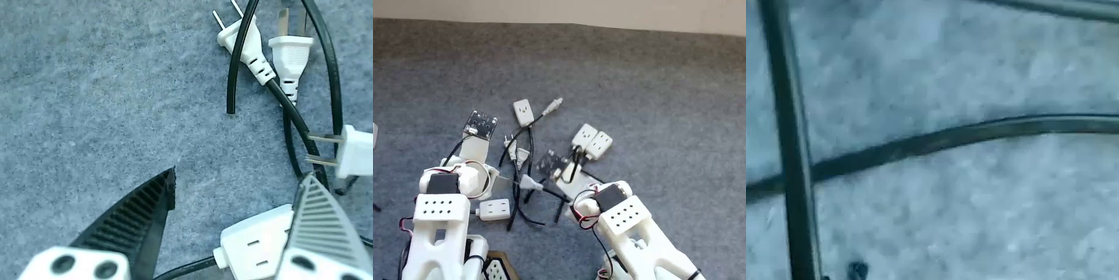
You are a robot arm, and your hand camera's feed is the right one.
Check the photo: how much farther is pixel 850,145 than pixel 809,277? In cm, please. 3.5
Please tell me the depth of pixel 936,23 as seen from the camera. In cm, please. 14.3
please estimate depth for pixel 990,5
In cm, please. 14.6
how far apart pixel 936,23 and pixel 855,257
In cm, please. 6.5
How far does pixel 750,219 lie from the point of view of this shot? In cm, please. 13.8
